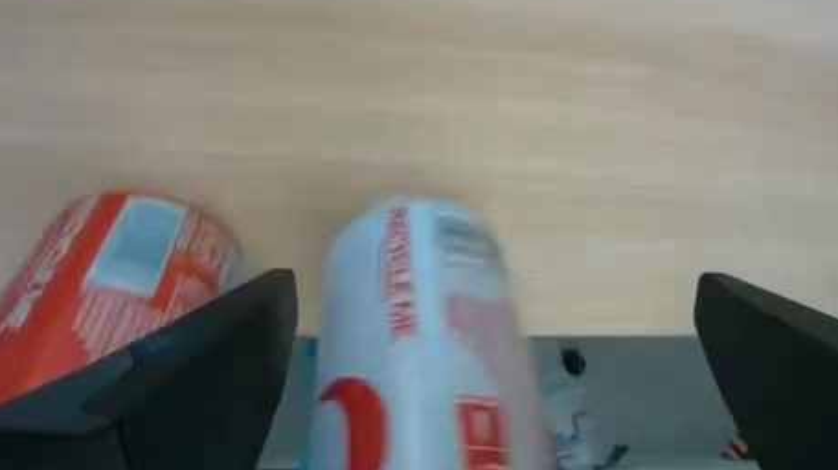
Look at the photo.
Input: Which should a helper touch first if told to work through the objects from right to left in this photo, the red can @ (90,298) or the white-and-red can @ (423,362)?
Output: The white-and-red can
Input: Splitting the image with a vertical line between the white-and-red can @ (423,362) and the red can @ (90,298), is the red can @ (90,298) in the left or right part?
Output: Left
